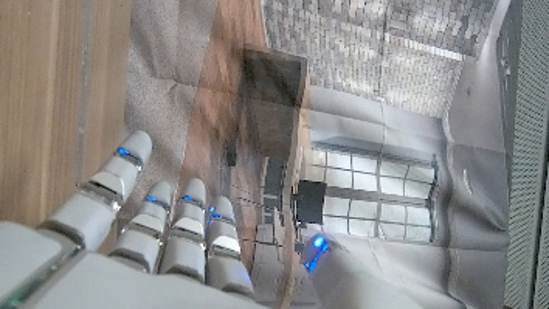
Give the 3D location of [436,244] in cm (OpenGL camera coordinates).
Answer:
(33.5, -17.7, -73.4)

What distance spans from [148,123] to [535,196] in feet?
5.001

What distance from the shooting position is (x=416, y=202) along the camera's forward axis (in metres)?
0.723

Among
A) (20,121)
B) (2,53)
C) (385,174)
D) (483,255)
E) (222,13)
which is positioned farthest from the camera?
(483,255)

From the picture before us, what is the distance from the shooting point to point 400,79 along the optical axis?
28.72 inches

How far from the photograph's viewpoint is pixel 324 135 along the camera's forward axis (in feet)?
2.183

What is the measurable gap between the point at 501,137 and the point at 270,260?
579 millimetres

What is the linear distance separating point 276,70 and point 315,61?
3.16 inches

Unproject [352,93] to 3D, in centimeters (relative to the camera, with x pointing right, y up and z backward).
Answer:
(14.6, 10.3, -68.5)

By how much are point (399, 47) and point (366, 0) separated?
10.6cm

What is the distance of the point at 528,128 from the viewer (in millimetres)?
1490

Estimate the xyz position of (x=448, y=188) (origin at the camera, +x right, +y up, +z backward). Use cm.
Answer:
(35.7, -7.0, -74.1)

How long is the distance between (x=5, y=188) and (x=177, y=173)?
415 mm

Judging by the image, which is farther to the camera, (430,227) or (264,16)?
(430,227)

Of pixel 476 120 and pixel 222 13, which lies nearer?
pixel 222 13

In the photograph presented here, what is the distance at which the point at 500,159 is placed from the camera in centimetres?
79.5

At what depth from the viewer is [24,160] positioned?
0.176m

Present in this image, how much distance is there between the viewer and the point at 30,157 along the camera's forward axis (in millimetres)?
184

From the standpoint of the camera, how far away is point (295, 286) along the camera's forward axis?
605 millimetres

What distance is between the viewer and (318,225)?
649 mm

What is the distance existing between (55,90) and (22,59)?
51mm

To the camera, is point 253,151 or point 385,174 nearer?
point 253,151

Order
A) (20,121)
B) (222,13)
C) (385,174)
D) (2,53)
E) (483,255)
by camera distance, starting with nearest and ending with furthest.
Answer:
(2,53), (20,121), (222,13), (385,174), (483,255)
